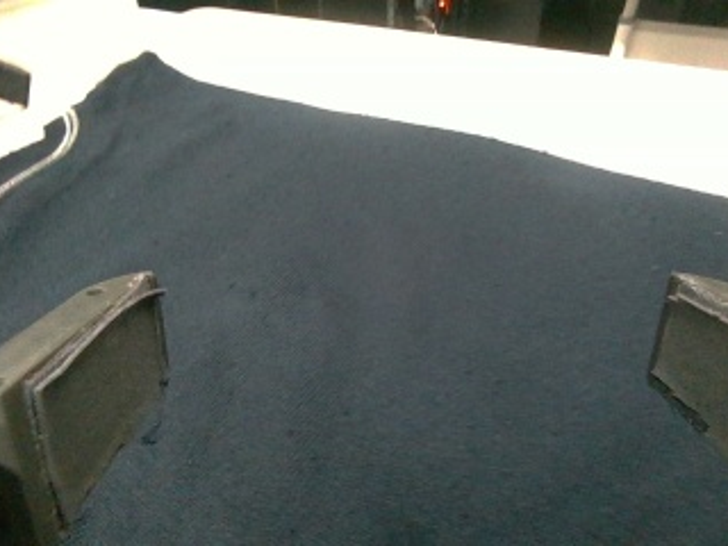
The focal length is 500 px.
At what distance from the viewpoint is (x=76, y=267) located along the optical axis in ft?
0.778

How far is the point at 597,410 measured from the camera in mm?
164

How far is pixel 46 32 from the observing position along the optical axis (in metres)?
0.397

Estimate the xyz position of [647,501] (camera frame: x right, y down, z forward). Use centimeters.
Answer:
(8.2, 6.6, 14.1)

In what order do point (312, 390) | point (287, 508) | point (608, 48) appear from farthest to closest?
point (608, 48), point (312, 390), point (287, 508)

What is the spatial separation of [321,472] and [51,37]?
1.401 ft

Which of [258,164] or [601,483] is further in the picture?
[258,164]

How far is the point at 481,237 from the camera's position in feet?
0.775

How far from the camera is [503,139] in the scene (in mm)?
307

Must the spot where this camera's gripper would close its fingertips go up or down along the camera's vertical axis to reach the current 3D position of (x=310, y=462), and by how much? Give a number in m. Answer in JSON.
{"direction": "down", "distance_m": 0.053}

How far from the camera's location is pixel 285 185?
0.923 ft

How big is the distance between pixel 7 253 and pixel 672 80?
448 millimetres

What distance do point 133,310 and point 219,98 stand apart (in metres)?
0.339

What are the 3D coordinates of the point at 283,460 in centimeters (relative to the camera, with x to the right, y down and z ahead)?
(-2.6, 5.9, 15.6)

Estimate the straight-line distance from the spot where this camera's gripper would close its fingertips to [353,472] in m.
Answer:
0.069

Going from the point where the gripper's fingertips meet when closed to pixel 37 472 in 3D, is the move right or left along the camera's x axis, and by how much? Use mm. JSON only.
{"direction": "left", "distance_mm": 49}

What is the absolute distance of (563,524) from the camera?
137mm

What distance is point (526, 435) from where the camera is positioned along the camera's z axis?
159 mm

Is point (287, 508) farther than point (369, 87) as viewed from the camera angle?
No

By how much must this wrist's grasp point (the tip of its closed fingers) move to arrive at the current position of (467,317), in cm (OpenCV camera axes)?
(3.2, 1.1, 8.6)

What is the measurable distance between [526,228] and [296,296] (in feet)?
0.379

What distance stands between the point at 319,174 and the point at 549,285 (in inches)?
5.70

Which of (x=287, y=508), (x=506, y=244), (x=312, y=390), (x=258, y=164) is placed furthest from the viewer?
(x=258, y=164)

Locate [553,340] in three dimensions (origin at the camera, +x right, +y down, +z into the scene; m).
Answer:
(0.072, 0.025, 0.187)

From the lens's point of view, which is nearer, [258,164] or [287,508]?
[287,508]

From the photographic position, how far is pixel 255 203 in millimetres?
268

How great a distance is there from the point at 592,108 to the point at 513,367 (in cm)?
23.8
